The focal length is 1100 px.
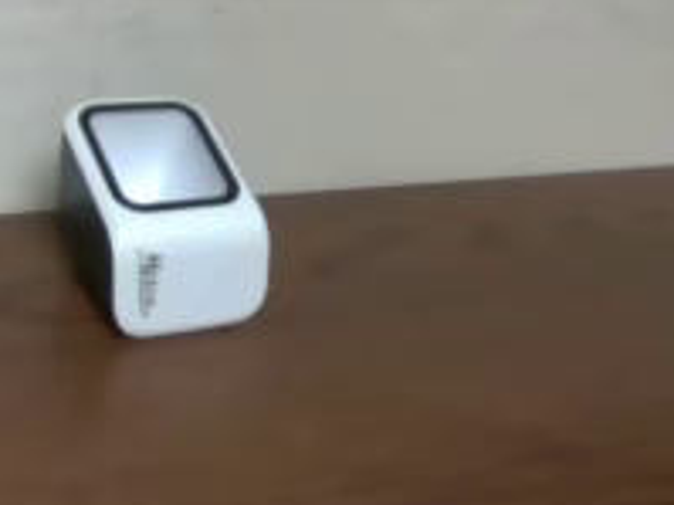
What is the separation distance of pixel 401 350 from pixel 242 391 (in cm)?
10.4

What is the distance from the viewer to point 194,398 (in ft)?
1.741

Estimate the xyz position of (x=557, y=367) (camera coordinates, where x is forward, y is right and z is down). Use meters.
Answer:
(0.613, 0.120, 0.063)

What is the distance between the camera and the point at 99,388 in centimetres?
52.3

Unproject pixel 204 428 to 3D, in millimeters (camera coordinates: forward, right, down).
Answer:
(510, -62, 82)

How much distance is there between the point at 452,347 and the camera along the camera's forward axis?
616mm

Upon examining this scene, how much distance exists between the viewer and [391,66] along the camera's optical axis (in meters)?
0.760

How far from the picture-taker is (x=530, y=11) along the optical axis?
0.797 meters

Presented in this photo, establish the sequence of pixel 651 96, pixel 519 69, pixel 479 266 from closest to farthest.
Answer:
pixel 479 266
pixel 519 69
pixel 651 96

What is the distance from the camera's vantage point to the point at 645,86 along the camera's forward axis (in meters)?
0.890

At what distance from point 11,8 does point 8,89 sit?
4.8 centimetres

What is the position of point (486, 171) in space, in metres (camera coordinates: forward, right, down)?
(0.848, 0.112, -0.062)

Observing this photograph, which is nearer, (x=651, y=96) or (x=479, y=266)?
(x=479, y=266)

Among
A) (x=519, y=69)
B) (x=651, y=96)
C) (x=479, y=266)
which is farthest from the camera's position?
(x=651, y=96)

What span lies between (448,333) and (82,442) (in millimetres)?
230

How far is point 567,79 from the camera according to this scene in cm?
84.5

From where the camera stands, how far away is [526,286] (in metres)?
0.697

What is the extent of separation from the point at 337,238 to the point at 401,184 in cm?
11.8

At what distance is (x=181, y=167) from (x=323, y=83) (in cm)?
18.0

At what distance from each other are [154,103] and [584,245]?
31.9 cm

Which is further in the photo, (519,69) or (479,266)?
(519,69)

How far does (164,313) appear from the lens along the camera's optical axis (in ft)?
1.855
